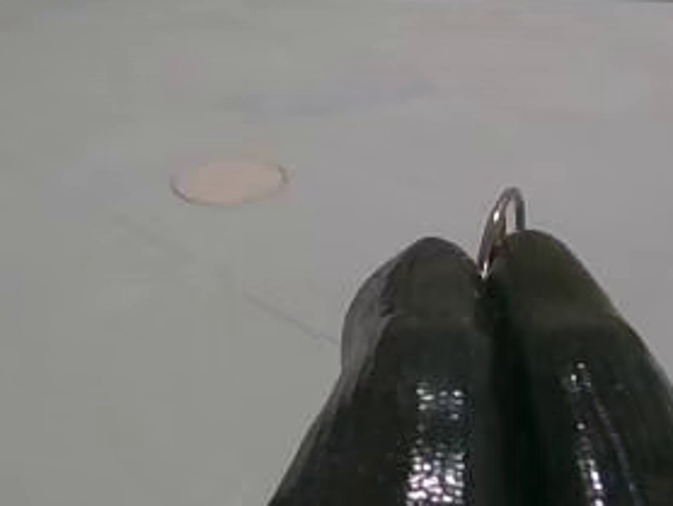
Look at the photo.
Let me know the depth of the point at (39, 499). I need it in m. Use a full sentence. From where the picture was taken, the point at (39, 499) is about 0.238m away.
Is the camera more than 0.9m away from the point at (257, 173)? Nope
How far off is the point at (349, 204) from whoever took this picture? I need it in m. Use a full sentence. From where the picture was taken, the point at (349, 204) is about 0.388m away.
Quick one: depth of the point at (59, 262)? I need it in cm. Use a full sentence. Relative to the camera, the point at (59, 262) sits at a depth of 34.5cm.
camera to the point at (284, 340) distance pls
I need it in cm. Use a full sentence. The distance between the lens and the point at (284, 340) is 30.1cm.
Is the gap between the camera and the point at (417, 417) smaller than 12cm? Yep
